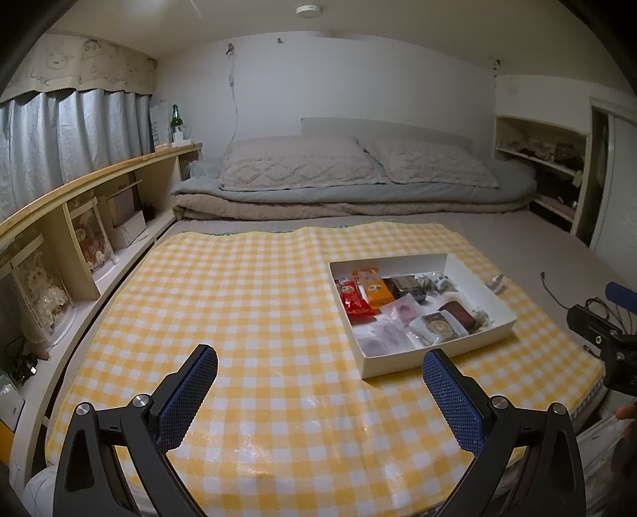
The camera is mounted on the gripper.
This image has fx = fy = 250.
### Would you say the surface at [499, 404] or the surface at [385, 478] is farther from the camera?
Probably the surface at [385, 478].

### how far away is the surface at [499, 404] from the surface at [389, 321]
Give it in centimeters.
Close to 36.0 cm.

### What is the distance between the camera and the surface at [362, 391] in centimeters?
The surface at [362, 391] sits about 30.5 cm away.

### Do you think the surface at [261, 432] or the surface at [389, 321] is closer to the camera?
It looks like the surface at [261, 432] is nearer.

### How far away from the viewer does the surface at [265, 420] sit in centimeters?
It's 26.8 cm away.

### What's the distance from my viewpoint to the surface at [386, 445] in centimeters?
The surface at [386, 445] sits about 23.3 cm away.

